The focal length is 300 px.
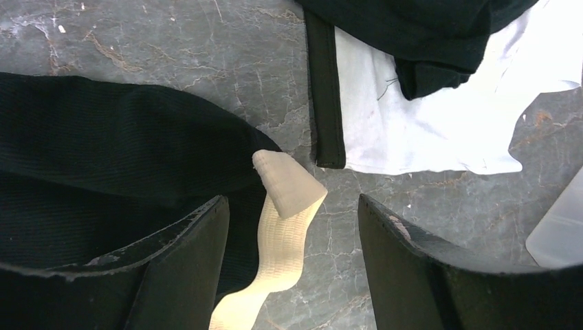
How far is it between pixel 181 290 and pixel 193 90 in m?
0.122

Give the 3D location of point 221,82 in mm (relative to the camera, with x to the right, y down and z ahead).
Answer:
(-45, -50, 178)

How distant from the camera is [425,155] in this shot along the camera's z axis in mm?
220

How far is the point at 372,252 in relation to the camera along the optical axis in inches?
4.69

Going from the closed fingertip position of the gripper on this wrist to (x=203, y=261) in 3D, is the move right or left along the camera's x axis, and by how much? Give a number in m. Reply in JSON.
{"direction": "left", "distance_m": 0.031}

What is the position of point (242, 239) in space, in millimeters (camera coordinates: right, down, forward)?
(-31, 42, 171)

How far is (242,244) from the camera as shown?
16.9 centimetres

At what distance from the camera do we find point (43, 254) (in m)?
0.141

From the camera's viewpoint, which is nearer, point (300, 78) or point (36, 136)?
point (36, 136)

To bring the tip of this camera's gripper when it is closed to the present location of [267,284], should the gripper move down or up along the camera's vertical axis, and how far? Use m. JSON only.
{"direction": "down", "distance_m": 0.053}

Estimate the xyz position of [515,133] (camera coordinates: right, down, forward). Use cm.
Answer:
(18.9, -2.8, 25.3)

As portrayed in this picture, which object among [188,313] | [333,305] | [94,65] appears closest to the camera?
[188,313]

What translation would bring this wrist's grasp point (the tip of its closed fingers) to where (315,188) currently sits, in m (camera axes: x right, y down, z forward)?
(0.012, -0.007, 0.010)

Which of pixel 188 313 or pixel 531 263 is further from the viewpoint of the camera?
pixel 531 263

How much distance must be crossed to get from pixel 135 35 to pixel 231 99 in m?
0.061

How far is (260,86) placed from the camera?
18.5cm

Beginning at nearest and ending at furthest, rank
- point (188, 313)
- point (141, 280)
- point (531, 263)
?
point (141, 280)
point (188, 313)
point (531, 263)

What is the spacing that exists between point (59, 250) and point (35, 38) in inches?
4.23

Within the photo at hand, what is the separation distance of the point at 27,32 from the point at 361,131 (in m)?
0.192

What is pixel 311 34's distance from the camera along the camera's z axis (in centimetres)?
18.7

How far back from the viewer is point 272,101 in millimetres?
188

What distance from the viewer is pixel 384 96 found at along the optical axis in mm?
205

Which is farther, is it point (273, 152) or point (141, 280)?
point (273, 152)

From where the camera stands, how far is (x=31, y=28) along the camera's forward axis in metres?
0.148

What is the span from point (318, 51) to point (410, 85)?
6.7cm

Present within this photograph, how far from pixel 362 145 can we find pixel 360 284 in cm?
10.7

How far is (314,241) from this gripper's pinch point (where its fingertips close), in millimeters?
71
